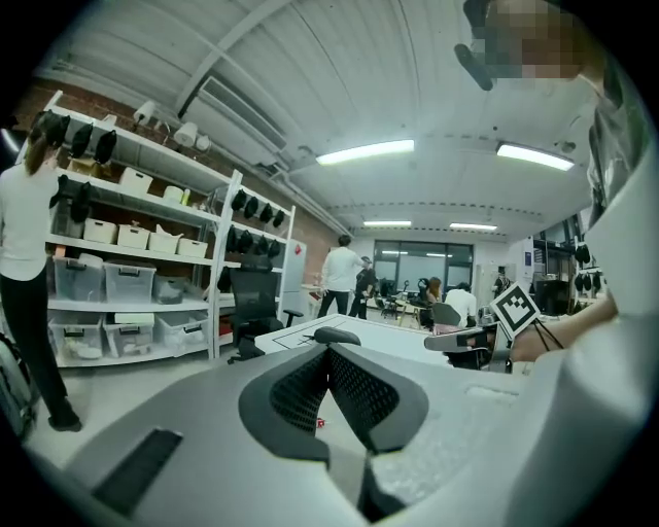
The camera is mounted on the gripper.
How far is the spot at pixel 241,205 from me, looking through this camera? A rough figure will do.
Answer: Somewhere near 148 centimetres.
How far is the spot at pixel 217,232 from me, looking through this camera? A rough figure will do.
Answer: Somewhere near 133 centimetres.
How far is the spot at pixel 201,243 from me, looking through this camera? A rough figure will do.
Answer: Somewhere near 122 centimetres.
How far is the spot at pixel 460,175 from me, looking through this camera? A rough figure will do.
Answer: Somewhere near 194 centimetres.
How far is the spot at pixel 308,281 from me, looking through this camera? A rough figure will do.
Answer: Somewhere near 404 centimetres.
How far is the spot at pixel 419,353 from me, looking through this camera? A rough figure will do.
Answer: Somewhere near 46 centimetres.
